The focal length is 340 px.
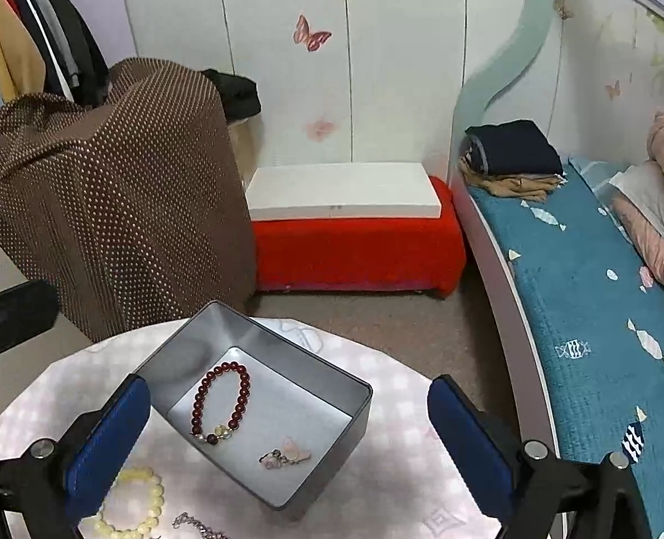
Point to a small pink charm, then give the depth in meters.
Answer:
(287, 455), 0.226 meters

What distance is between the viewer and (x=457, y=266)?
1.125 m

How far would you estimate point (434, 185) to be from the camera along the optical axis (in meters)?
1.206

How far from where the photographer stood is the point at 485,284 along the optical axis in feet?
3.036

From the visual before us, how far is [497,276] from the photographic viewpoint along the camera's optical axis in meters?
0.840

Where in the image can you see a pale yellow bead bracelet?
(132, 501)

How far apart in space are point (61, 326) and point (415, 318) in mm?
1173

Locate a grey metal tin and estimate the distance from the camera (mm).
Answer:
(347,390), 217 mm

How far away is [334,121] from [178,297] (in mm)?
847

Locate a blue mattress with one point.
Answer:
(623, 337)

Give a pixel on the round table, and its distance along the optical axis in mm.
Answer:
(406,515), 190 mm

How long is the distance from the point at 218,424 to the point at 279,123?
3.697 feet

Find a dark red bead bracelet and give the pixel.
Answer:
(223, 403)

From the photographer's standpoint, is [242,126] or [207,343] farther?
[242,126]

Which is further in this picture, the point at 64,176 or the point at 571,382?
the point at 571,382

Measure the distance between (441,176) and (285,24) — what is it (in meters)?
0.803

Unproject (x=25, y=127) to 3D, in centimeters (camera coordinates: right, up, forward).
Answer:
(-71.3, 35.8, 52.1)

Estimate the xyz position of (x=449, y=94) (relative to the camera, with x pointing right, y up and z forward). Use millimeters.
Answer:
(427, 611, 1051)

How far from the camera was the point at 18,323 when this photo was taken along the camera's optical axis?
73 millimetres

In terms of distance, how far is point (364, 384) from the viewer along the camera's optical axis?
7.82 inches

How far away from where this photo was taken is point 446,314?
1.200m

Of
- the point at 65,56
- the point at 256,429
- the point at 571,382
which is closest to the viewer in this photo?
the point at 256,429

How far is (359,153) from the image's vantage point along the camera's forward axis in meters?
1.236
